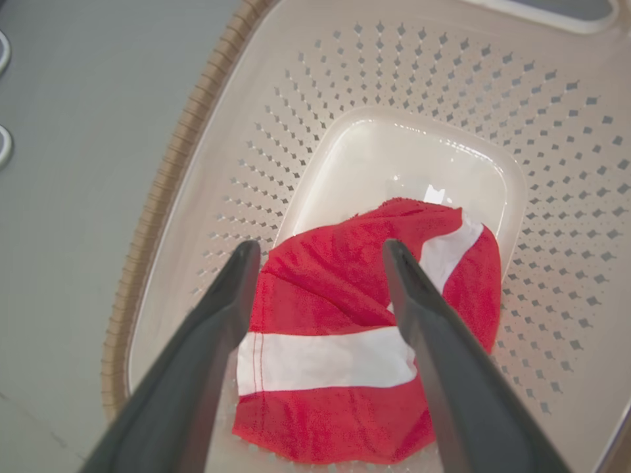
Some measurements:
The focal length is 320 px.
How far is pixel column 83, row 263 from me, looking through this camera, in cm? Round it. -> I'd say 36 centimetres.
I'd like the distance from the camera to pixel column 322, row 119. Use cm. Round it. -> The camera is 26 centimetres from pixel column 322, row 119.
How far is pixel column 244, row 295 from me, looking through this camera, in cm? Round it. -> The camera is 9 centimetres from pixel column 244, row 295.
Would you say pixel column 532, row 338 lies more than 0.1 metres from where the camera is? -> yep
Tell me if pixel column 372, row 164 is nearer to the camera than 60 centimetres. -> yep
